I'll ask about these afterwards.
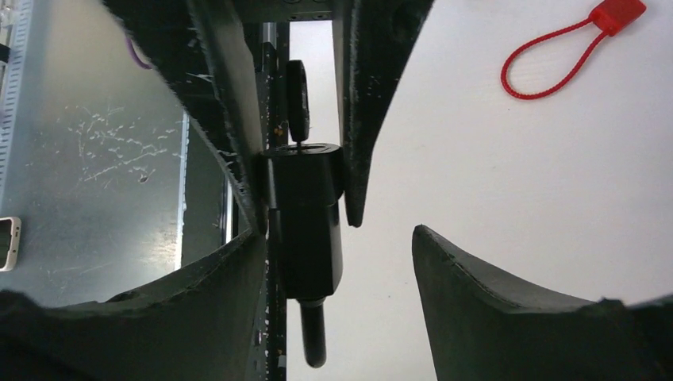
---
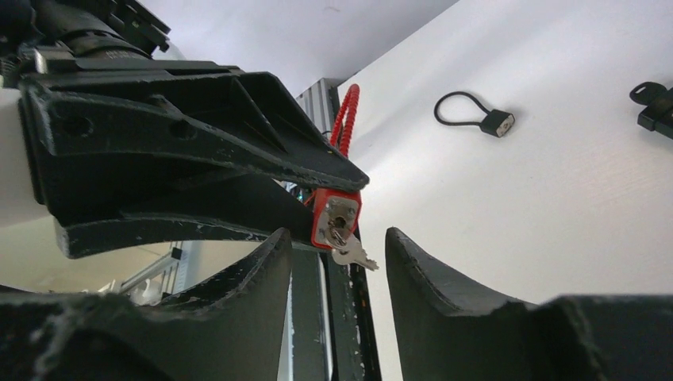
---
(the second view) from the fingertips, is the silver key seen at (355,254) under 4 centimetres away Yes
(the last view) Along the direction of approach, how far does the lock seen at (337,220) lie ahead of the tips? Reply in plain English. About 0.9 centimetres along the axis.
